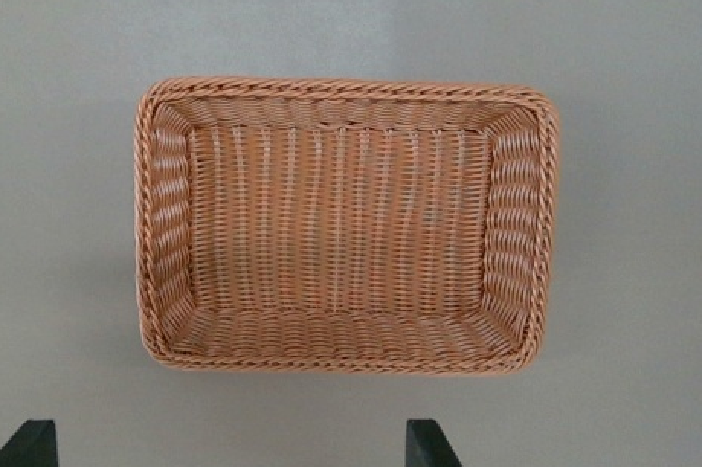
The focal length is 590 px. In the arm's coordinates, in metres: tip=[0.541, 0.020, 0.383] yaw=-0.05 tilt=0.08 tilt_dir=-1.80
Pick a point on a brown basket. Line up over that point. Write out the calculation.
Brown basket: at (354, 226)
Spot straight below the gripper: (265, 206)
Error right in the image ≈ 0.082 m
Error up in the image ≈ -0.020 m
Image right, in the arm's axes = (cos(yaw), sin(yaw)) = (cos(-0.05), sin(-0.05)) = (0.999, -0.050)
Image up, in the arm's axes = (-sin(yaw), cos(yaw)) = (0.050, 0.999)
Move = error right × image right + error up × image up = 0.082 × (0.999, -0.050) + (-0.020) × (0.050, 0.999) = (0.081, -0.024) m
New position = tip + move = (0.541, 0.020) + (0.081, -0.024) = (0.622, -0.004) m
Distance to move = √(0.081² + (-0.024)²) = 0.084 m
Lined up before the move (within 0.02 m)? 0.084 ≥ 0.02, so no
